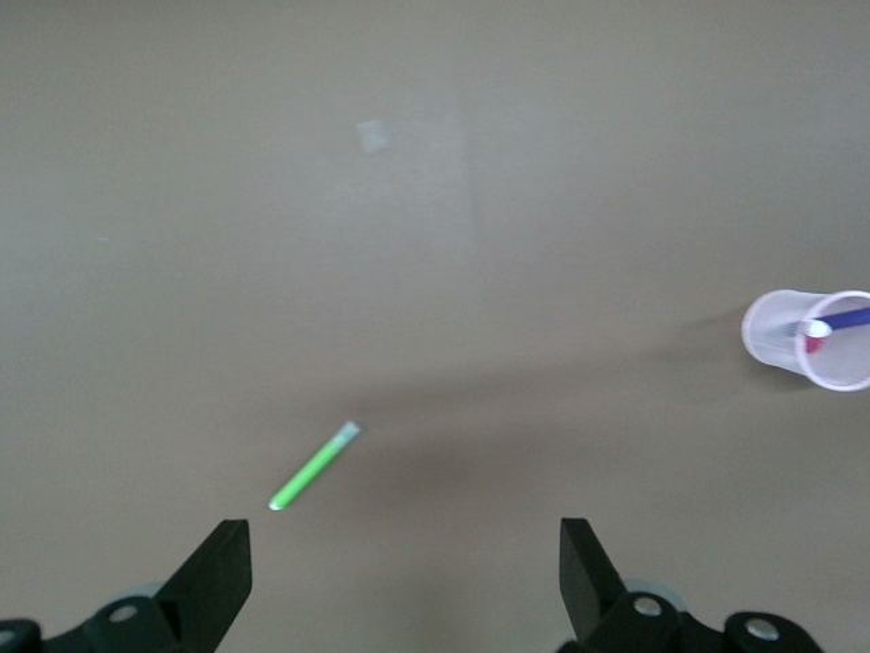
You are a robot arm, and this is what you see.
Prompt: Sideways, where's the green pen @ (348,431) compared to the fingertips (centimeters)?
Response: From here, 9.0 centimeters to the left.

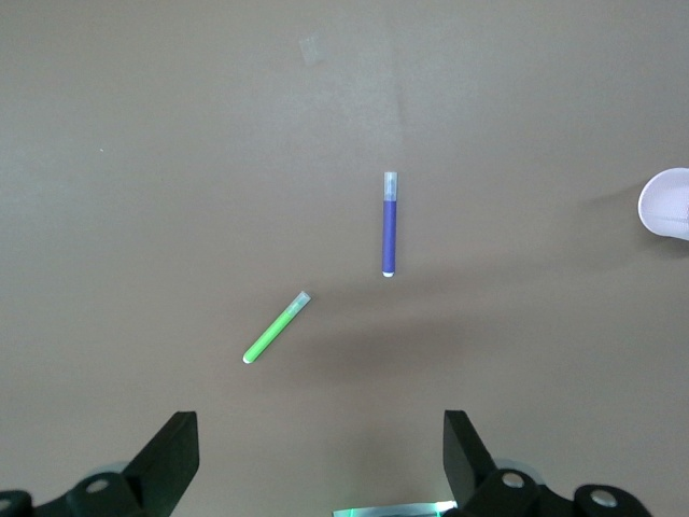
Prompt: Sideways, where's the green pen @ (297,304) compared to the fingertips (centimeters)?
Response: From here, 5.8 centimeters to the left.

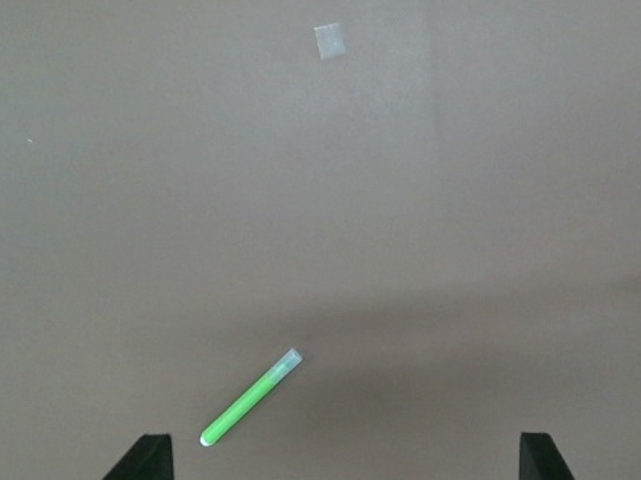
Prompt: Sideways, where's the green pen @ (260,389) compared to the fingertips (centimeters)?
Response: From here, 11.4 centimeters to the left.

